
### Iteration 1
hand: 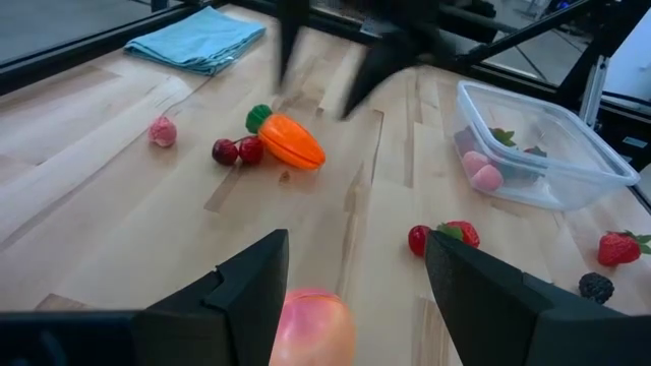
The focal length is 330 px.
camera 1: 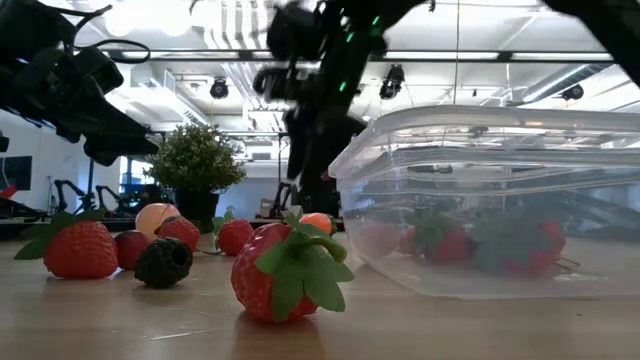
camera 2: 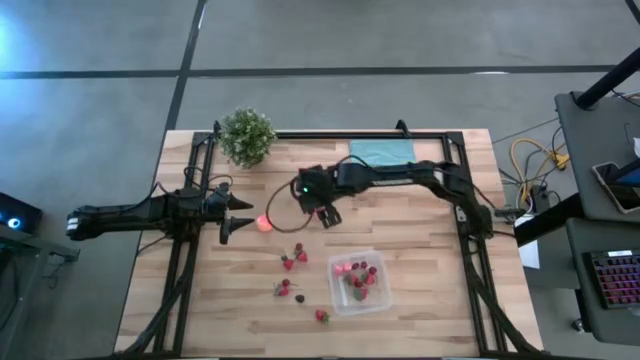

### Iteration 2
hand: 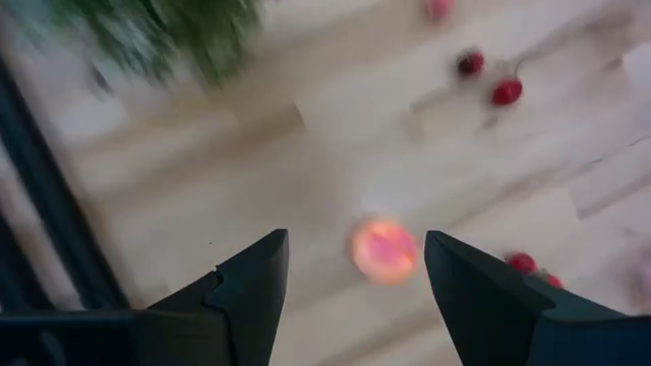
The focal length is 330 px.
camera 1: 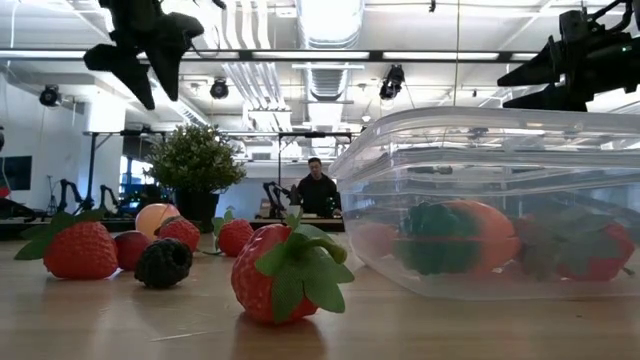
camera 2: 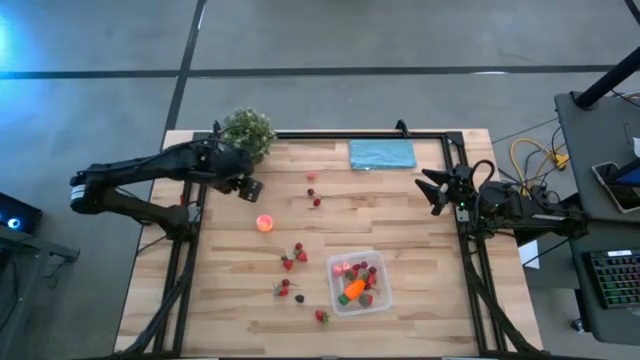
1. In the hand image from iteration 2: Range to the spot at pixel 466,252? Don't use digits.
nine centimetres
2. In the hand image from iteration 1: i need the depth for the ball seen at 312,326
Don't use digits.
nineteen centimetres
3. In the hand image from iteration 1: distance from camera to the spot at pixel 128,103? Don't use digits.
thirty-seven centimetres
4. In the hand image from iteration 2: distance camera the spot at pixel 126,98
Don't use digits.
twenty-nine centimetres
